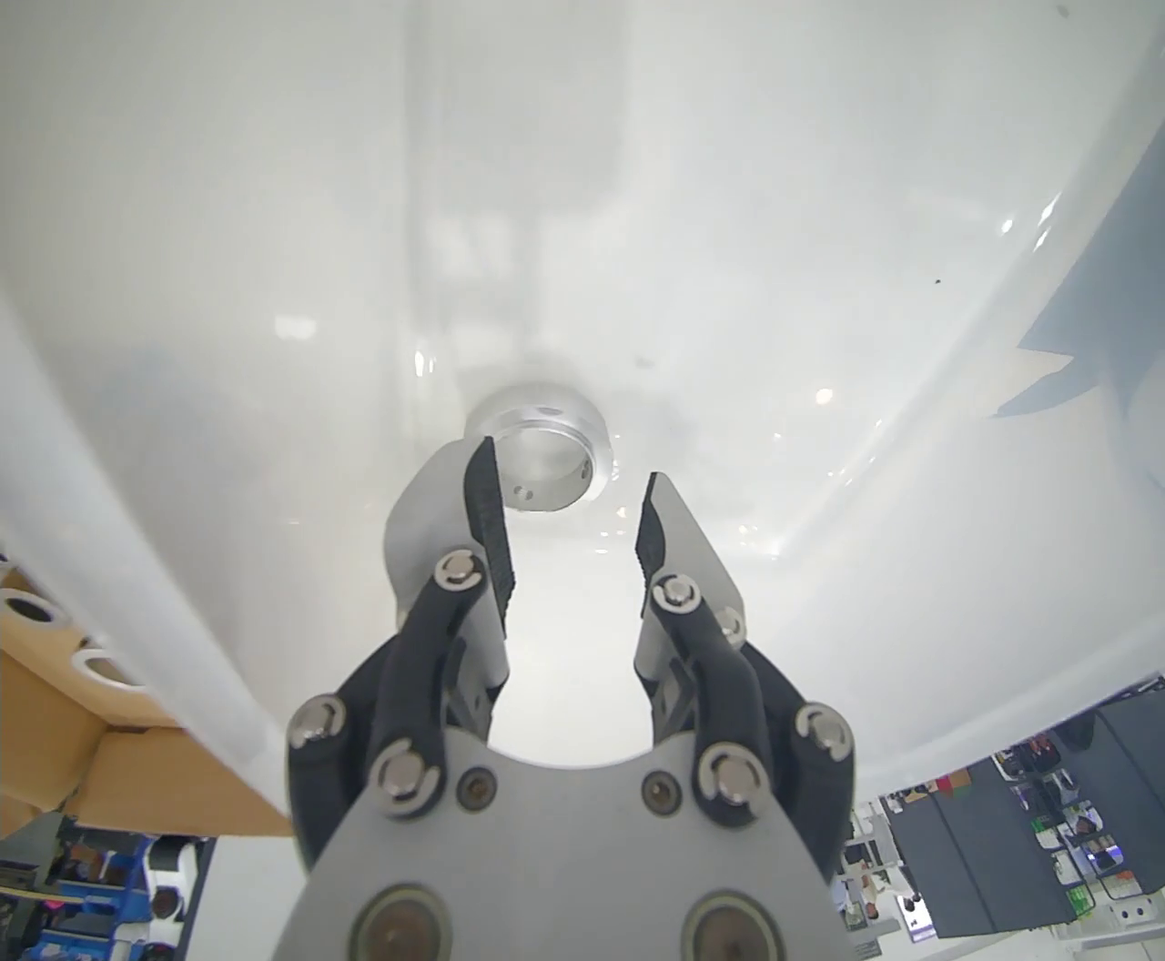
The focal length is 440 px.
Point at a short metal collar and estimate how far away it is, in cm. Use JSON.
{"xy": [537, 455], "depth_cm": 15.0}
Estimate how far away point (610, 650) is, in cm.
24.6
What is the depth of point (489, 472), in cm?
12.0
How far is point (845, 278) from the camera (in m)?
0.117
